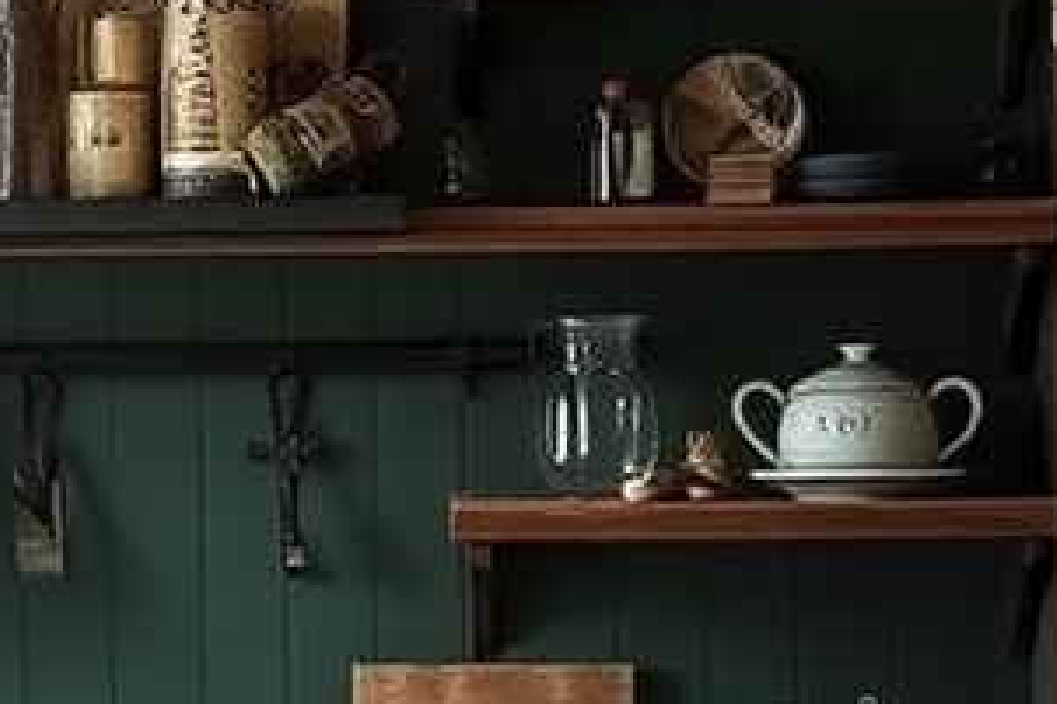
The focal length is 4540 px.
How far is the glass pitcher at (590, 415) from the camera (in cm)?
564.1
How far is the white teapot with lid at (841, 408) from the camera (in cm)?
554.3
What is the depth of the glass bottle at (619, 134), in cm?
561.7
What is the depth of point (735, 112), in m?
5.72
